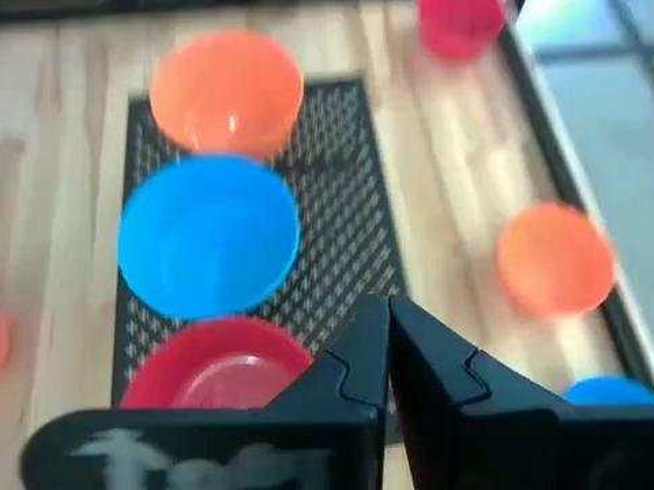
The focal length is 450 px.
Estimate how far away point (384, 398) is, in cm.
6.3
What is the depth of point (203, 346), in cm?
27.8
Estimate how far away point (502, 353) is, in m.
0.457
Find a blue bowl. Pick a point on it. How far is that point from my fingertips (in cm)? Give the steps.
Where the fingertips would meet: pixel (398, 319), depth ≈ 10.9 cm
Blue bowl: pixel (210, 222), depth ≈ 33.9 cm
Ahead = object depth − fingertip depth = 33.9 − 10.9 = 23.0 cm
Right of the fingertips ≈ -12.1 cm
Down from the fingertips ≈ -3.5 cm
Total distance = √(ahead² + right² + down²) = √(23.0² + (-12.1)² + (-3.5)²) = 26.2 cm
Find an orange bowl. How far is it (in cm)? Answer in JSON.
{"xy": [228, 76], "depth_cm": 38.2}
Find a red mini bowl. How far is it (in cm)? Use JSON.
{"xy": [228, 362], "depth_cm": 29.2}
